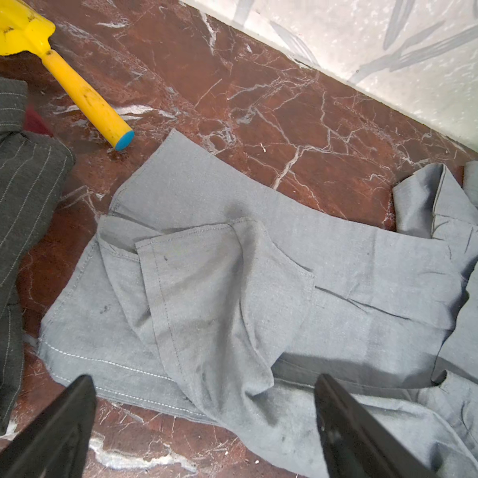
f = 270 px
Viewed in portrait after an anticlockwise quarter-turn, does the yellow tool handle lie toward the top or bottom?

bottom

Suppose I rotate this shot 90° counterclockwise to make it portrait. Will the yellow tool handle sit higher or lower in the frame than the yellow toy shovel?

higher

In the camera's view, would moving the gripper a little to the right bring it sideways nearer to the yellow toy shovel?

no

